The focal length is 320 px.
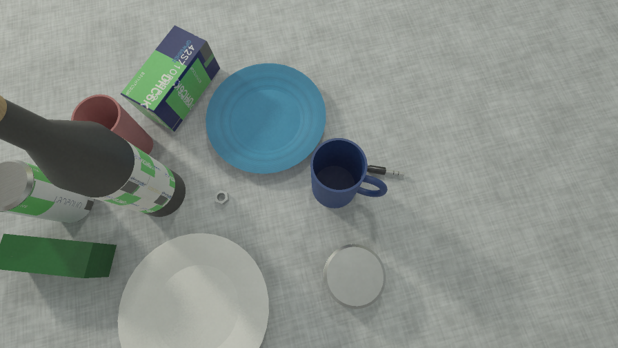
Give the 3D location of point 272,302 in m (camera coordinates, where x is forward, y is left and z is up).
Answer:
(0.467, 0.053, -0.186)

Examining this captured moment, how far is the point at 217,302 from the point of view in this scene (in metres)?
0.465

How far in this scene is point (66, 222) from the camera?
49.5 centimetres

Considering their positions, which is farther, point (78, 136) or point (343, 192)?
point (343, 192)

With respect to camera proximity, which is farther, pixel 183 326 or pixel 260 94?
pixel 260 94

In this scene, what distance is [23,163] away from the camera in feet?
1.333

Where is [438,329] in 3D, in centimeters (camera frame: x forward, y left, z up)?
(45.2, -18.1, -21.7)

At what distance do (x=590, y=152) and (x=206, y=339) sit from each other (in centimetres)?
65.2

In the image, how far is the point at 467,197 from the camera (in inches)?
19.75

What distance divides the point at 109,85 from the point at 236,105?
234 mm

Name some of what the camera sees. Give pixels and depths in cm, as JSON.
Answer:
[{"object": "plate", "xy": [194, 297], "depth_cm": 46.7}, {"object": "box", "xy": [172, 78], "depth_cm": 48.6}, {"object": "block", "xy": [56, 256], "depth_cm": 43.8}, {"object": "can", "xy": [38, 195], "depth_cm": 40.9}]

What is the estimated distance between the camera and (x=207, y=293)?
1.536 ft

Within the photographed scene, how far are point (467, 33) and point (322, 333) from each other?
1.840 ft

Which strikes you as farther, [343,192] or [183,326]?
[183,326]

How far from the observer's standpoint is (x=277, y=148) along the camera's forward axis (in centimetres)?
52.6

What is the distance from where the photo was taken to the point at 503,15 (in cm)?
59.1

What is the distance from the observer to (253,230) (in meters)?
0.495

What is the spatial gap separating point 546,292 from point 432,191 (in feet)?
0.684
